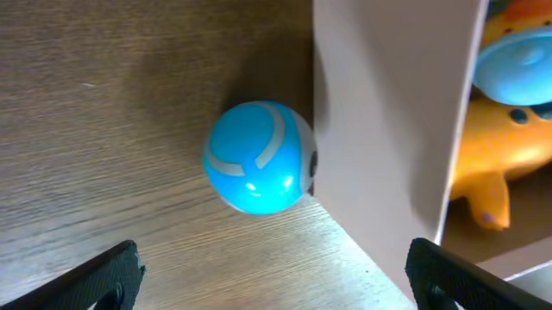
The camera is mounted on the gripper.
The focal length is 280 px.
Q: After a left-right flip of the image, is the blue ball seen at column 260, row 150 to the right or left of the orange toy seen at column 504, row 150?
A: right
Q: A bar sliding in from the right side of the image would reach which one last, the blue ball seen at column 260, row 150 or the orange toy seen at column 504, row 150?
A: the blue ball
